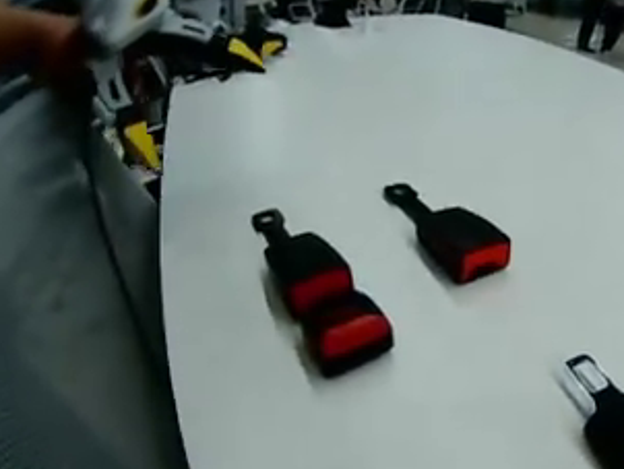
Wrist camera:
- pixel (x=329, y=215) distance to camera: 41.1 cm.
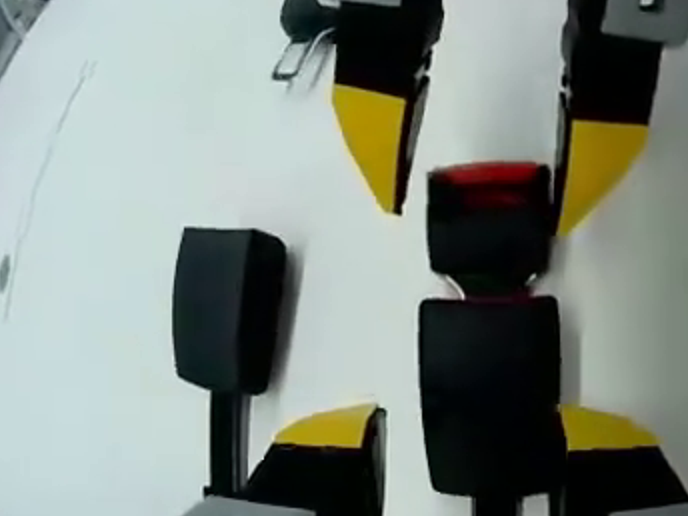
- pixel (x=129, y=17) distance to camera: 37.0 cm.
